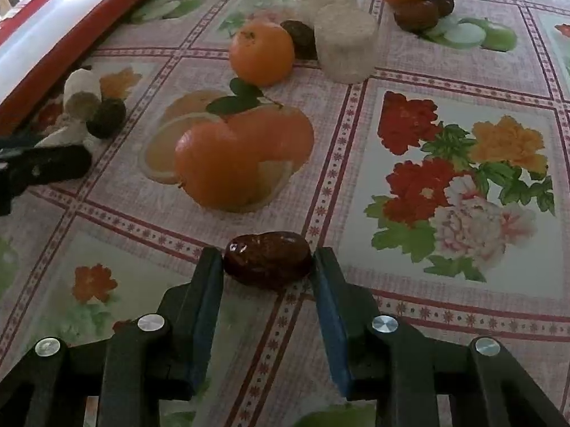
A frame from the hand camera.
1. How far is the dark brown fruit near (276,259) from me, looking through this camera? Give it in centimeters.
around 11.6 centimeters
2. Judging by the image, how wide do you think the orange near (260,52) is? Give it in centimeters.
around 3.4 centimeters
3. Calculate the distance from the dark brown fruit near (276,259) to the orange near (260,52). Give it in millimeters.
around 106 millimeters
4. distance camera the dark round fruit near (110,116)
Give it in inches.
around 7.5 inches
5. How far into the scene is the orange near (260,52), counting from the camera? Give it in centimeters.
around 17.1 centimeters
